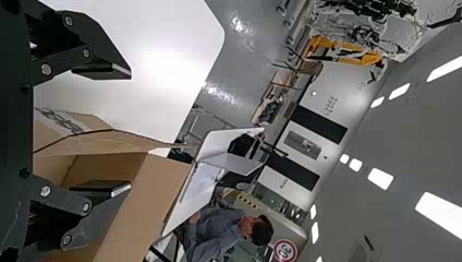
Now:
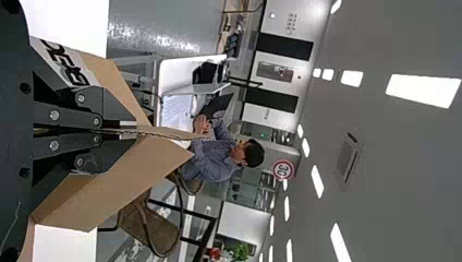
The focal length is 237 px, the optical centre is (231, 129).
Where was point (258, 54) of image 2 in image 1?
[291, 123]
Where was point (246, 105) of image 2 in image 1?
[266, 168]
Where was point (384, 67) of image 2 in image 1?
[419, 182]
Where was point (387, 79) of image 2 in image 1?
[419, 194]
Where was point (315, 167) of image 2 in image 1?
[320, 259]
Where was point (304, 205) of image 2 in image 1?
out of view
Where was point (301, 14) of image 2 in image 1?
[341, 100]
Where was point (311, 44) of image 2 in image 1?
[345, 129]
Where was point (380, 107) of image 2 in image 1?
[406, 221]
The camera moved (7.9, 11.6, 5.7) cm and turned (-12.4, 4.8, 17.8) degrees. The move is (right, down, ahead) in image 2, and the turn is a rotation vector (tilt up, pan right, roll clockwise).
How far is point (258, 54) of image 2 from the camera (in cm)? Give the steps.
In image 1: (291, 123)
Lens distortion: small
Without the rotation = (291, 123) rotated by (12.4, -4.8, -17.8) degrees = (260, 56)
Shift in x = 260 - 258 = 2 px, too small to triangulate
Depth ≈ 985.6 cm
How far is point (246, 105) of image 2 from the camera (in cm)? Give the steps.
In image 1: (266, 168)
Lens distortion: small
Without the rotation = (266, 168) rotated by (12.4, -4.8, -17.8) degrees = (248, 108)
Shift in y = 108 - 105 = 3 px, too small to triangulate
Depth ≈ 1053.1 cm
